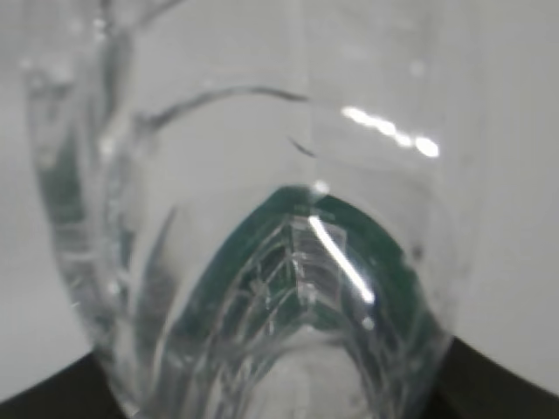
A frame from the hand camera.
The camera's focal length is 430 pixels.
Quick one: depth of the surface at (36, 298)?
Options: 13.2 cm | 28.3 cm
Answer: 28.3 cm
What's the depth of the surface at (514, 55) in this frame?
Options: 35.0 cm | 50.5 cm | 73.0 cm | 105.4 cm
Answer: 35.0 cm
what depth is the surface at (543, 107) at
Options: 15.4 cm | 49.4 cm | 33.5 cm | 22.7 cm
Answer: 33.5 cm
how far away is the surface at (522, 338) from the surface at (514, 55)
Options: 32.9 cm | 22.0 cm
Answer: 22.0 cm
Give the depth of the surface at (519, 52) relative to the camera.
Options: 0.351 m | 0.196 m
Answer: 0.351 m
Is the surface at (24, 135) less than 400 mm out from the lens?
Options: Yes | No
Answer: Yes
